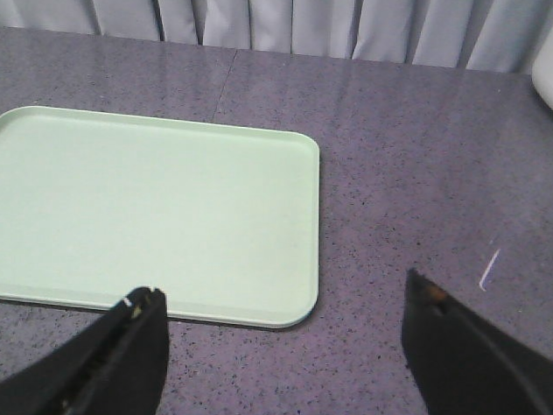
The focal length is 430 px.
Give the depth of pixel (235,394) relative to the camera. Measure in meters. 0.301 meters.
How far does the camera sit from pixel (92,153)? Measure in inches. 18.8 inches.
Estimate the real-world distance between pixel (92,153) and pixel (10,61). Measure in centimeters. 28.4 centimeters.
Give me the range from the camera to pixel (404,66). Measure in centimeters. 69.5 centimeters.
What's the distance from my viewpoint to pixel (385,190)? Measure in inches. 18.5 inches.
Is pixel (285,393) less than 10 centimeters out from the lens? No.
